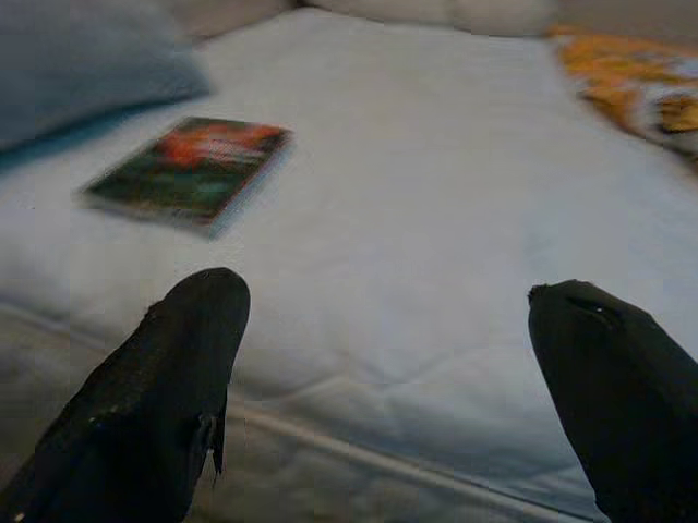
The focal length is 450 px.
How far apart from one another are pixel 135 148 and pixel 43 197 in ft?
0.385

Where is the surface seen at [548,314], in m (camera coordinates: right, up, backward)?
(0.040, -0.011, -0.092)

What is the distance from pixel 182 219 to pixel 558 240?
1.215 ft

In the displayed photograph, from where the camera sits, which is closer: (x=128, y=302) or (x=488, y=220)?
(x=128, y=302)

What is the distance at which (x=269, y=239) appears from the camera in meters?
0.420

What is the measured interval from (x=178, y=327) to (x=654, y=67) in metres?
1.200

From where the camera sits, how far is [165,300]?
8.4 centimetres

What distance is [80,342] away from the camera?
39.6 centimetres

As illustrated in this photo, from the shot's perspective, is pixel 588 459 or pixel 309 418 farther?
pixel 309 418

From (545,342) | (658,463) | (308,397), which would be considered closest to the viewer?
(658,463)

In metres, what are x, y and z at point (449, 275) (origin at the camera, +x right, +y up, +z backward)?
(0.086, -0.012, -0.402)

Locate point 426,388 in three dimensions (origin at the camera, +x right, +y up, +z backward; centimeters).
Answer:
(5.5, -9.6, -33.9)

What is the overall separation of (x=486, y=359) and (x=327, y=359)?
123mm

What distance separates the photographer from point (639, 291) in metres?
0.402

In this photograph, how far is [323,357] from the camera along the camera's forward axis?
35.2 centimetres

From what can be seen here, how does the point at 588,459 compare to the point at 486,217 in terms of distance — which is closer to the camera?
the point at 588,459

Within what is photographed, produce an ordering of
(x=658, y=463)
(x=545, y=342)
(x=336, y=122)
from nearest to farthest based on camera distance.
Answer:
1. (x=658, y=463)
2. (x=545, y=342)
3. (x=336, y=122)

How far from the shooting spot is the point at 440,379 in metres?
0.339

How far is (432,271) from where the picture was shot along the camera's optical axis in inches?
15.87

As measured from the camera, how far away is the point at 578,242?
0.454 meters

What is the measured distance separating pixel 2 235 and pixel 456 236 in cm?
42.2

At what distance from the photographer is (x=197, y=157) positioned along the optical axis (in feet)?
1.619

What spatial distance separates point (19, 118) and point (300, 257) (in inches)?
13.02
